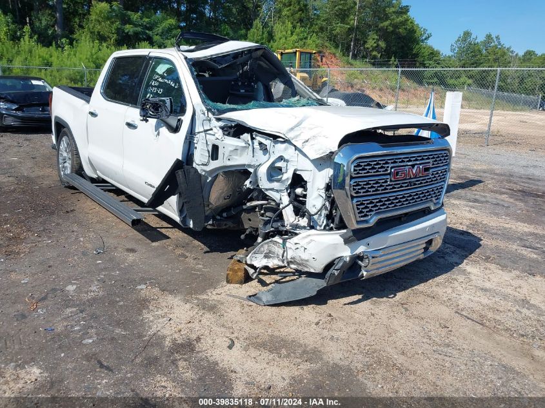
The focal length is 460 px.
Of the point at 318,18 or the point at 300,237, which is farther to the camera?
the point at 318,18

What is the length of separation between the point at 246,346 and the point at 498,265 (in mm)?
3157

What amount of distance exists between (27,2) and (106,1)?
25.7 ft

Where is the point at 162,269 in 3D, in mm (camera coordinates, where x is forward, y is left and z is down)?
(4555, 1086, 641)

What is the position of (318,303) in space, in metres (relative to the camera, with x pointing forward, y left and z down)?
(3.98, -0.40, 0.86)

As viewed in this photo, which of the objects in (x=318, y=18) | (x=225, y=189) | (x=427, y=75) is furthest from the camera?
(x=318, y=18)

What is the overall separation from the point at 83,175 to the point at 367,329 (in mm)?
4891

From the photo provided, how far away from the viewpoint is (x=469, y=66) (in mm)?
60719

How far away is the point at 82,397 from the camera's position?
8.93 ft

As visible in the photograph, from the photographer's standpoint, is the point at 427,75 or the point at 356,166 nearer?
the point at 356,166

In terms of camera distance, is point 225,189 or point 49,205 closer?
point 225,189

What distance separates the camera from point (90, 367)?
2998 millimetres

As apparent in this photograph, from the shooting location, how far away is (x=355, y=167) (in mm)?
3416

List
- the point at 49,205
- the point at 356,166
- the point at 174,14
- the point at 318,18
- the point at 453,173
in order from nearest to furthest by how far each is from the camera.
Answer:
the point at 356,166 → the point at 49,205 → the point at 453,173 → the point at 174,14 → the point at 318,18

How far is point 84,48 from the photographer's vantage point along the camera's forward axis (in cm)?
2789

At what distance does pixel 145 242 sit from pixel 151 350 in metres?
2.22

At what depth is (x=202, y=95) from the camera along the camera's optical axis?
175 inches

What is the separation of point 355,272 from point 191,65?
269 centimetres

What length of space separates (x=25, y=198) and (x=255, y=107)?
3.97 meters

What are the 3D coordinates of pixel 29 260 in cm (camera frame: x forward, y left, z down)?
(462, 243, 56)

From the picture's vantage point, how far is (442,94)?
31875mm

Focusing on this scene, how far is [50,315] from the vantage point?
11.8 feet

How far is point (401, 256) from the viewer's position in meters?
3.91
